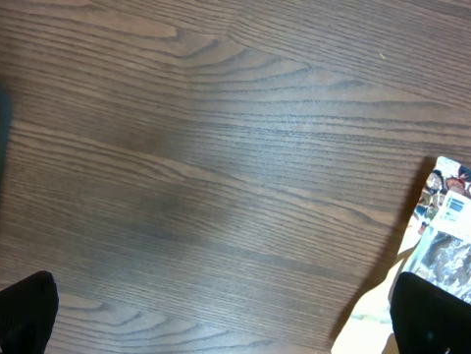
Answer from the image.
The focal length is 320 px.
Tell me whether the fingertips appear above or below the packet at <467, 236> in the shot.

below

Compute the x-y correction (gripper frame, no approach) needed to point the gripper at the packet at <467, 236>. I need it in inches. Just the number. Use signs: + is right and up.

[10.4, -5.1]

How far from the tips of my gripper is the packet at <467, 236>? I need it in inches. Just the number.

14.0

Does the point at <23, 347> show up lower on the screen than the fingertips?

yes

